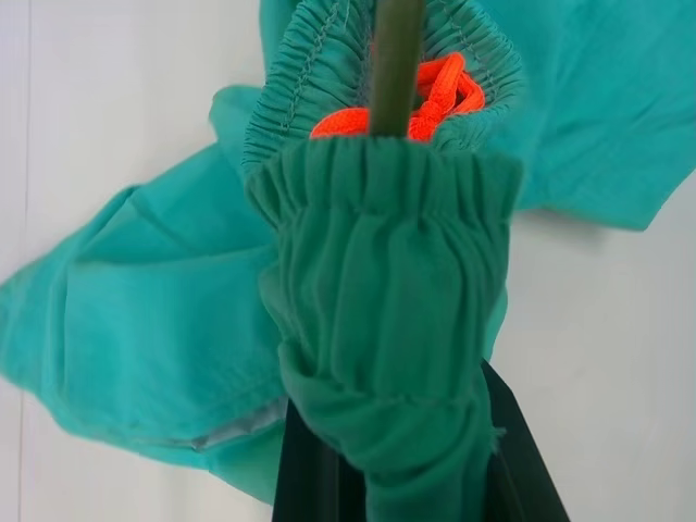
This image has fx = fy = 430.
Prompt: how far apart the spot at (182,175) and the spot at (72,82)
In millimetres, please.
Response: about 114 millimetres

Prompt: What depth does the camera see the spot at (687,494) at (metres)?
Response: about 0.174 metres

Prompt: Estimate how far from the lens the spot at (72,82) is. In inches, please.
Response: about 9.2 inches

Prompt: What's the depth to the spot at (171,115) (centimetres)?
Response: about 22.1 centimetres

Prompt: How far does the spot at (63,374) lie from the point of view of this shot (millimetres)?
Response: about 182 millimetres

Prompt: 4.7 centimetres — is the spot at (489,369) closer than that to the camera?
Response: nope

